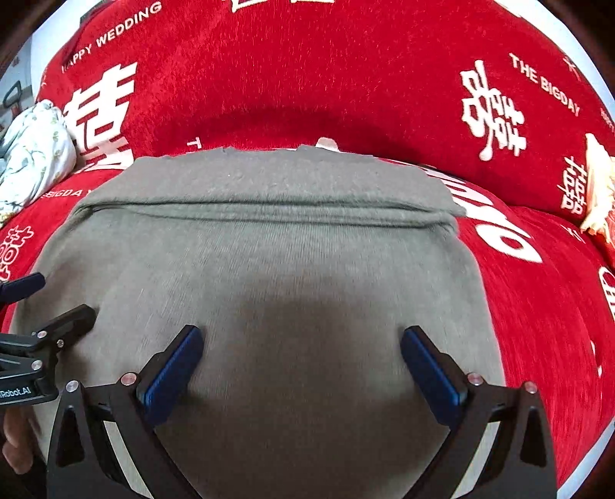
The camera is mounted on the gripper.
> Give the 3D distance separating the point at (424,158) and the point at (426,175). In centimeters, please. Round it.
14 cm
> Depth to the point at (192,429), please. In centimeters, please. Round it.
8 cm
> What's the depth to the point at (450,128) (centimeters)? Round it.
28 cm
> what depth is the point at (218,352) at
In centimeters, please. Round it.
10 cm
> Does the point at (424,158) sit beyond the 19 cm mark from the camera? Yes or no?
yes
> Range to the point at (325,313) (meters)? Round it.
0.12 m
